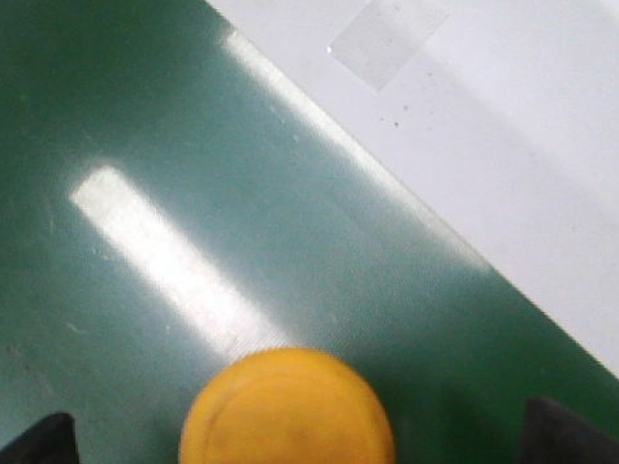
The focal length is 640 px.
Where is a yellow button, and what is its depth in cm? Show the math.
Location: (288, 458)
Edge pixels: (180, 462), (394, 462)
Size in the image = 394 - 180 = 214 px
Actual size: about 4.3 cm
Depth = focal length * actual size / size in the image = 640 * 4.3 / 214 = 12.9 cm
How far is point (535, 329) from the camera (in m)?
0.187
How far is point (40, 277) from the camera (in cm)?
19.2
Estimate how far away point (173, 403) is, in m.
0.185
